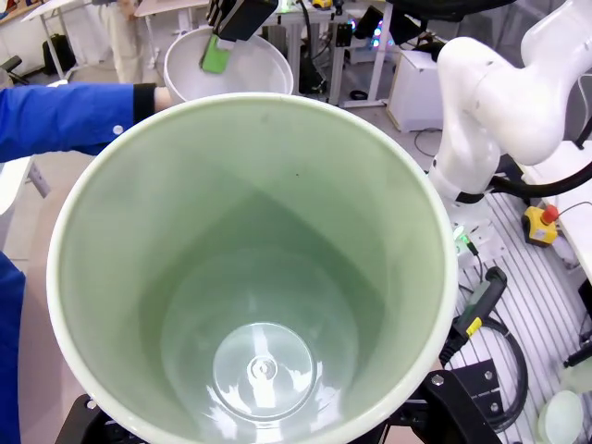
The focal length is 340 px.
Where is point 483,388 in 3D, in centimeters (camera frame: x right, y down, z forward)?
(34.5, 28.1, 48.0)

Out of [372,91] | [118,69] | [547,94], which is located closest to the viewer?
[547,94]

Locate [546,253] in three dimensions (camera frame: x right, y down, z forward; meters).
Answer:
(0.637, 0.060, 0.659)

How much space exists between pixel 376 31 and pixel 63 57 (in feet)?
9.86

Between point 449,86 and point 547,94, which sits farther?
point 449,86

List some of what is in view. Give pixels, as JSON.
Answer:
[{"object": "cup", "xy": [259, 277]}]

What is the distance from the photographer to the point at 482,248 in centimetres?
62.6

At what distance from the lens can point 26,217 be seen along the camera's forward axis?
156.9cm

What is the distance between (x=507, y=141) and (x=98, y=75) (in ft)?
10.71

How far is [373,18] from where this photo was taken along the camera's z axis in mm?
2244

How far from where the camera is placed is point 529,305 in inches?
22.96

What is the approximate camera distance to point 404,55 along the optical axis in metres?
1.78

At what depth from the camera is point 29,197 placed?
1662 millimetres

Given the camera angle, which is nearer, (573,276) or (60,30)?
(573,276)

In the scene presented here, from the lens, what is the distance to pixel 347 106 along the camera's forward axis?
2.20 m

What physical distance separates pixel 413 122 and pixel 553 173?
4.648ft

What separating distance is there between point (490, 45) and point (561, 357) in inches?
131.16

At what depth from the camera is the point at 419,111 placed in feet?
6.45
